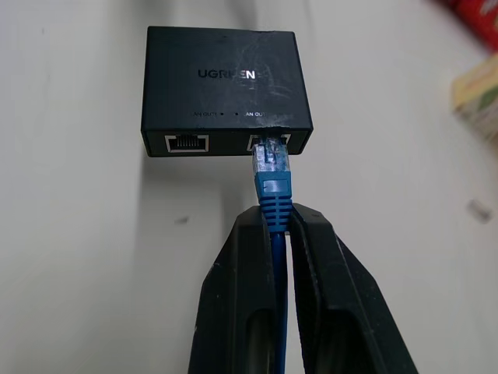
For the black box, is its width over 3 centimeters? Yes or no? yes
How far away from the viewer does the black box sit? Looks like 10.8 centimeters.
